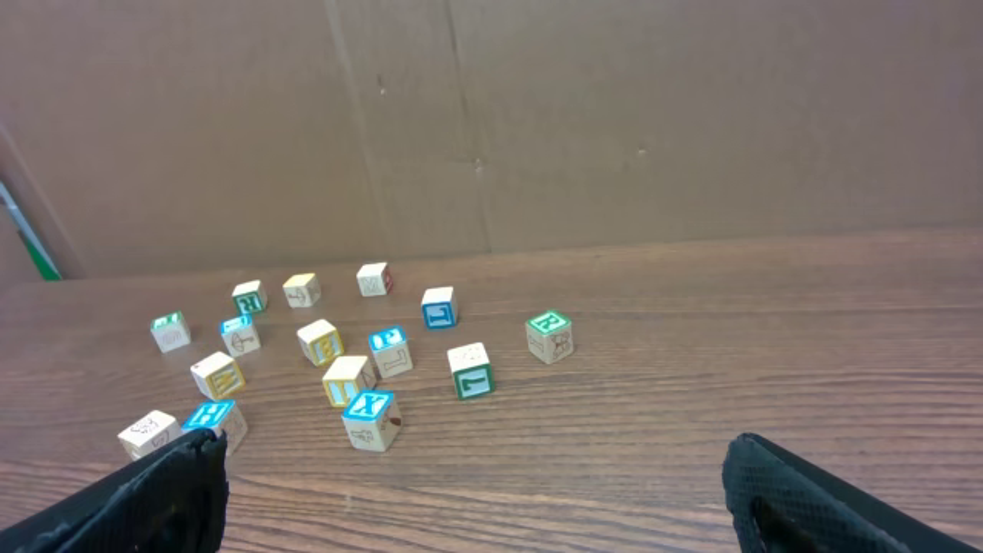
Query: gripper pushed 200mm where it points... still short of the blue H-marked wooden cube at (438, 304)? (Y/N)
Result: Y.
Query: gripper pushed 100mm where it points... still short of the pale line-marked cube at (151, 432)? (Y/N)
Result: Y.
Query: gripper pushed 320mm where it points... still short of the blue-faced cube at (374, 420)? (Y/N)
Result: N.
Query: L/R offset to the blue-faced cube at (374, 420) from the tips?
Result: Left 80mm.
Query: The gripper must shift which way to line up with the pale line-marked cube at (151, 432), left or right?
Result: Left.
